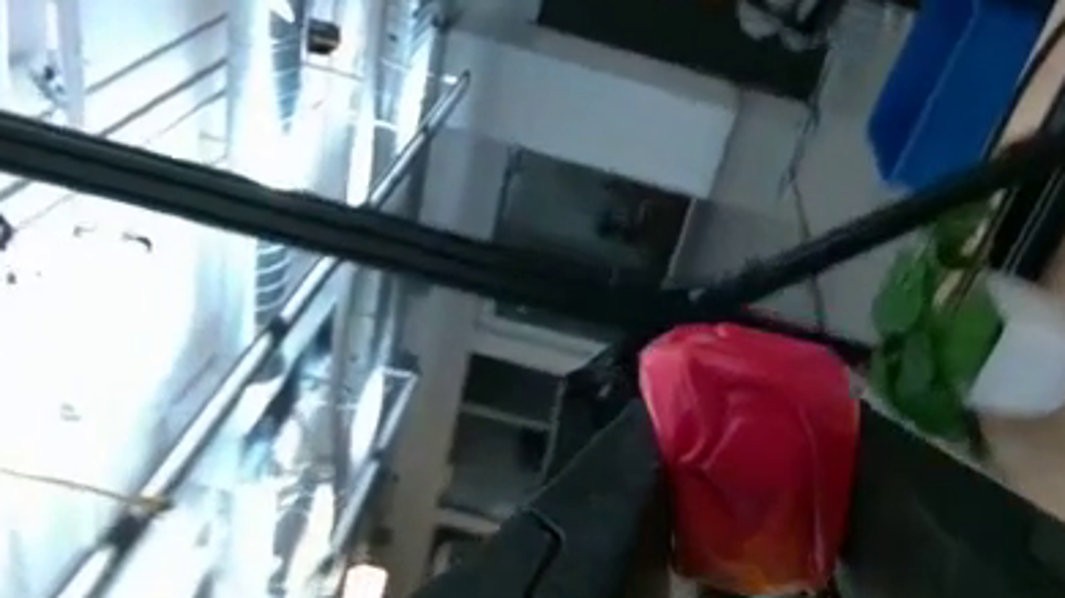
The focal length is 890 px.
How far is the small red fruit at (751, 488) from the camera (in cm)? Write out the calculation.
True size ≈ 2.8 cm
Edges: (745, 328), (756, 592)
Size in the image = √((756 − 745)² + (592 − 328)²) = 264 px
Distance = focal length × true size ÷ size in the image = 890 × 2.8 ÷ 264 = 9.4 cm
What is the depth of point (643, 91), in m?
5.275
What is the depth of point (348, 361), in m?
5.062
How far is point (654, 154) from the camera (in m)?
5.407
